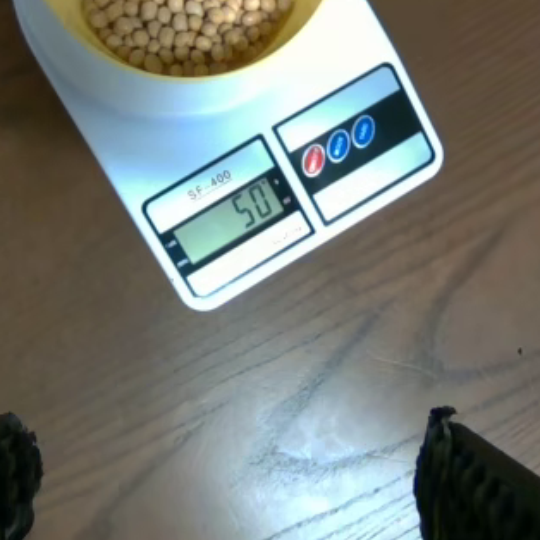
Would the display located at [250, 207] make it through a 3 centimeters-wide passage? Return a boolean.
true
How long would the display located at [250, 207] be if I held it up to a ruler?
5 centimeters
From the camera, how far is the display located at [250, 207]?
27 centimeters
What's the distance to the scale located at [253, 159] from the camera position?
27 centimeters
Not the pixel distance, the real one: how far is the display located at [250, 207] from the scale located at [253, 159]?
2 centimeters
